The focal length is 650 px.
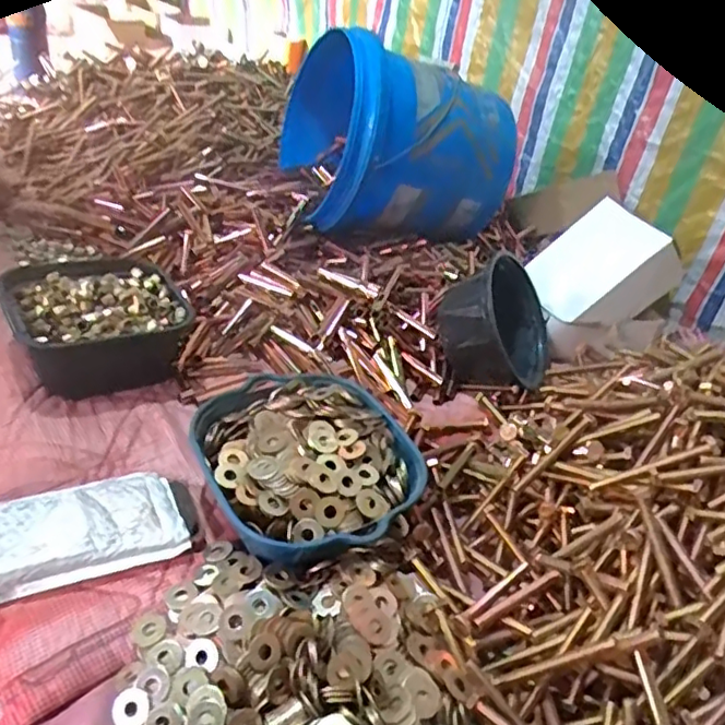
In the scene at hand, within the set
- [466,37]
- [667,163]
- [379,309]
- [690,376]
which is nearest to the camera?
[690,376]

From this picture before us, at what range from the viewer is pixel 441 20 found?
4.339ft

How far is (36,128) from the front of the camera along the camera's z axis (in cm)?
114.7

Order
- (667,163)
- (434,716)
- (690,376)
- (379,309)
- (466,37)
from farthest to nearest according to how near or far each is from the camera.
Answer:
(466,37) > (667,163) > (379,309) > (690,376) > (434,716)

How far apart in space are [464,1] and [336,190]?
684 millimetres

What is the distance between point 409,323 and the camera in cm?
82.7

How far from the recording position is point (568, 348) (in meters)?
0.849

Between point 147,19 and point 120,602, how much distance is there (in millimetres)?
2278

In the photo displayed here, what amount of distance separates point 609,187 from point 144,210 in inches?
29.31

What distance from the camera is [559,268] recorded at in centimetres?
88.6

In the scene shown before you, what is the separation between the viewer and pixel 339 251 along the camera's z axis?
2.942 ft

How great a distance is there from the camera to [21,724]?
42.0 centimetres

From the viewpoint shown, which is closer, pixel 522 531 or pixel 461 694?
pixel 461 694

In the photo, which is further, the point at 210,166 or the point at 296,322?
the point at 210,166

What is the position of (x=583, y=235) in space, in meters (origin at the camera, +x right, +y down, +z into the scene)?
(0.300, -0.173, 0.880)

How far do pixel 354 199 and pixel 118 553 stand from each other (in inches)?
20.91

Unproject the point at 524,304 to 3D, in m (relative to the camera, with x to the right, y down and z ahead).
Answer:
(0.202, -0.073, 0.809)

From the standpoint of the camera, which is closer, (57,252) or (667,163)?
(57,252)

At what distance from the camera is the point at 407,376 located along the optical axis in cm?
78.7

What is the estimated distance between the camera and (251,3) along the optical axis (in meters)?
2.080

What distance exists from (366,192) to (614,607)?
22.86 inches

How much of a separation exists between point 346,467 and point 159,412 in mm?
220

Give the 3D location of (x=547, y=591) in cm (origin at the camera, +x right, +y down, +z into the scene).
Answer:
(16.0, 19.7, 56.0)
